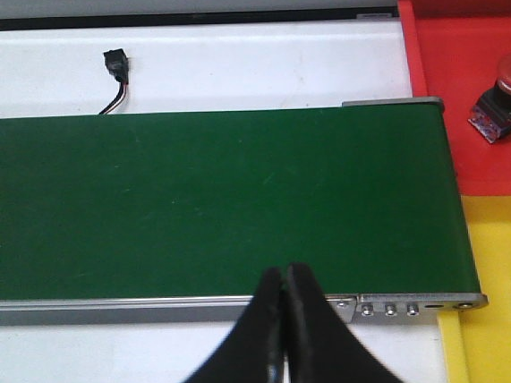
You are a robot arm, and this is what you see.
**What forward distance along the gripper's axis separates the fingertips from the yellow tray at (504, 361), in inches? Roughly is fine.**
6 inches from the fingertips.

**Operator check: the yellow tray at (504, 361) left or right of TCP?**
I'm going with right.

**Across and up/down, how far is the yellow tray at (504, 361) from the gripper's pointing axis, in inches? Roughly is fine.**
It's 6 inches right and 6 inches down in the gripper's frame.

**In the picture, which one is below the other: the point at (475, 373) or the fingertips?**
In the picture, the point at (475, 373) is below the fingertips.

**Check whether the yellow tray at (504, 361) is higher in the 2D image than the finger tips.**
No.

